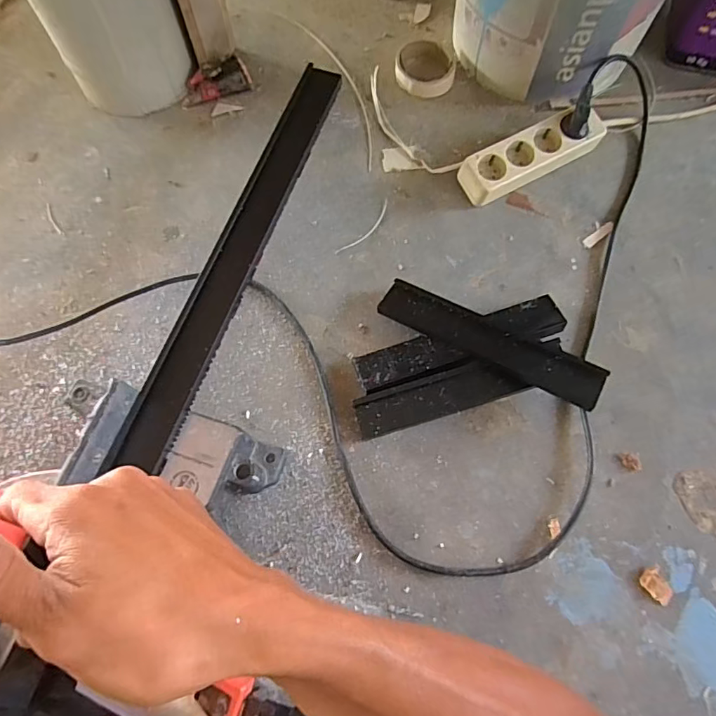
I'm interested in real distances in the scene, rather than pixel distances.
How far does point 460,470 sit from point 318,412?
170mm

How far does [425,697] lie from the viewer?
22.9 centimetres

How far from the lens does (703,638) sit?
0.491 meters

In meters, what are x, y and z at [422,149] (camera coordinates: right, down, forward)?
(0.091, -0.292, 0.711)

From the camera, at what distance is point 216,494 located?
1.582 ft

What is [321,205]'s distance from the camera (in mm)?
679

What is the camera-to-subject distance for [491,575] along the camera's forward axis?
510mm

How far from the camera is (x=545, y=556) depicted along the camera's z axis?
0.520 m

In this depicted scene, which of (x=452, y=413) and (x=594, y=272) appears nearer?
(x=452, y=413)

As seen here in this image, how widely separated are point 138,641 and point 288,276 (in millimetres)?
499

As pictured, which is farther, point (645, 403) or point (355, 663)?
point (645, 403)

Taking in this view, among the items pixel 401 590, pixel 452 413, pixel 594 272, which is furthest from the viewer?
pixel 594 272

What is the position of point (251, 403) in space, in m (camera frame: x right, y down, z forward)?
(-0.122, 0.052, 0.583)

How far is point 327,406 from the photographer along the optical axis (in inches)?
22.78

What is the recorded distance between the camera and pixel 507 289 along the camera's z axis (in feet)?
2.082

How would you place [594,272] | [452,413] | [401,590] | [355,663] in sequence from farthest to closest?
1. [594,272]
2. [452,413]
3. [401,590]
4. [355,663]

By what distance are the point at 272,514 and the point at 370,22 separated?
29.52 inches

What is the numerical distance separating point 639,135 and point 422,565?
0.648m

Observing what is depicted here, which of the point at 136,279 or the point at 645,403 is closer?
the point at 645,403

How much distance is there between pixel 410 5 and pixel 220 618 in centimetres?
91.4

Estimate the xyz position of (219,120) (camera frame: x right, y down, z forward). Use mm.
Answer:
(-199, -340, 728)

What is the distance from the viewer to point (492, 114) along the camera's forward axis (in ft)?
2.382

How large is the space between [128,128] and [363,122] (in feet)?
1.099
